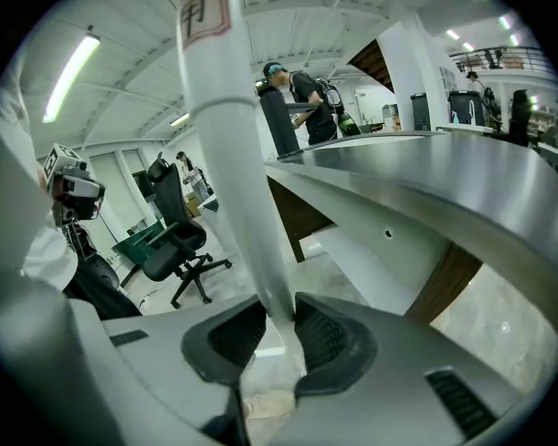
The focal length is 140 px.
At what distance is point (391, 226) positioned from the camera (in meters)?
0.068

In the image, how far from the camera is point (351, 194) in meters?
0.097

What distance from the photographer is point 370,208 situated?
0.081 metres

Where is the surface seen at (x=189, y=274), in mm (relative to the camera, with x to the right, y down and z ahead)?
(-800, 463, 1073)

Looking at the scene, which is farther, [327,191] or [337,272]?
[337,272]

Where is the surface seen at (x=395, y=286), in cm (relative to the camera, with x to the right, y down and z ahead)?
(46.9, 25.8, 42.6)

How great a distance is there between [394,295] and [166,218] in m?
1.573

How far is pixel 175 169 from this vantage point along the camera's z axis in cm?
83.7

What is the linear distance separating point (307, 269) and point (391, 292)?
57.8 centimetres

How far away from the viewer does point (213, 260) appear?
4.841 feet

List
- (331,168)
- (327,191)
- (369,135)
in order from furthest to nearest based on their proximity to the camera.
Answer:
(369,135)
(327,191)
(331,168)

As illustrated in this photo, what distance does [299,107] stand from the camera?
0.277 metres

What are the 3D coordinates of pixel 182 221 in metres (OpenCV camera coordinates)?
(-0.723, -0.015, 0.917)

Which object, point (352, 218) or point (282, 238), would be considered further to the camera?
point (282, 238)

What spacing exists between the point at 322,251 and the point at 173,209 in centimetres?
120.1

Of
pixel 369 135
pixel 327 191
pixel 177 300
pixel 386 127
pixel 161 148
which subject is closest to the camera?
pixel 327 191

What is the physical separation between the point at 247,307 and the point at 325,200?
0.124 metres

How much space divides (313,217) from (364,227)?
80.0 cm

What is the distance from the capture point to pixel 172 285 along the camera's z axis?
128.1 centimetres

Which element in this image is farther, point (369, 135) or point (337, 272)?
point (337, 272)

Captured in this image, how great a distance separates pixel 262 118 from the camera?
135.03 inches

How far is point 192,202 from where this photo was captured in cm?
336.0

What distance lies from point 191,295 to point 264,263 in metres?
1.432
